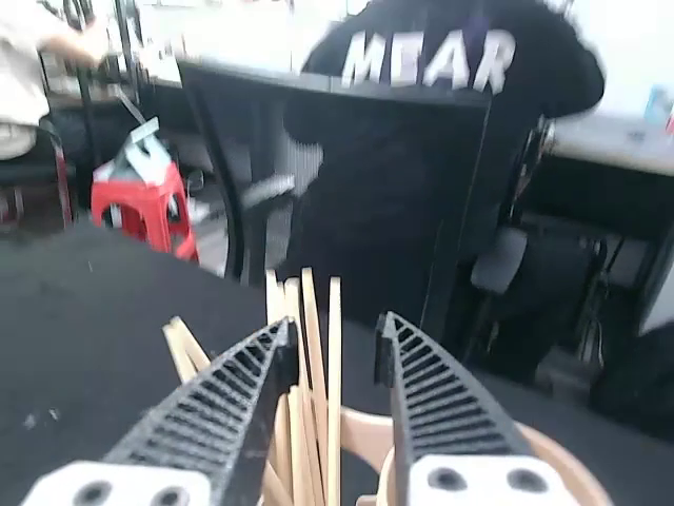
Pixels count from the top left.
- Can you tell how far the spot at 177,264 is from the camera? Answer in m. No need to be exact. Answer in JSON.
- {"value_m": 0.59}
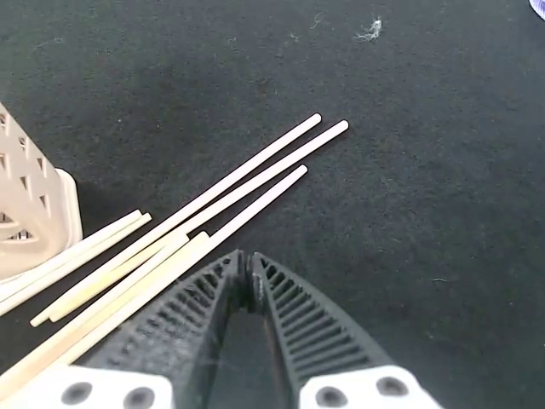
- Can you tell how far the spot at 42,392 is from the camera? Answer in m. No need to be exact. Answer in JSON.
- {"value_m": 0.07}
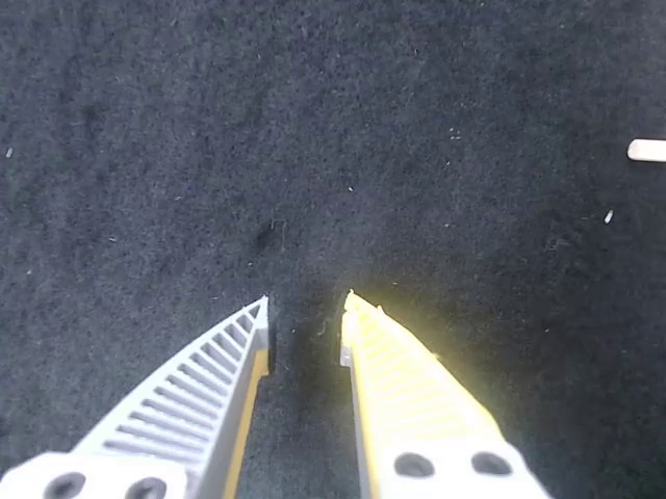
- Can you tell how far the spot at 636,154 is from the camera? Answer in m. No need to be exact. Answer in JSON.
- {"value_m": 0.14}
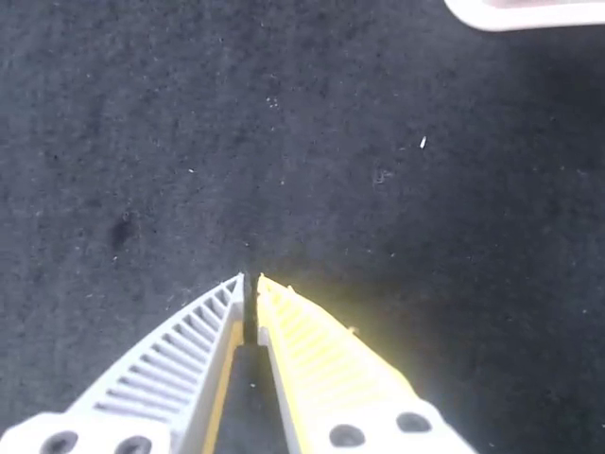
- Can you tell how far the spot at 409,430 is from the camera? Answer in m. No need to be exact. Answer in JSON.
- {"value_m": 0.08}
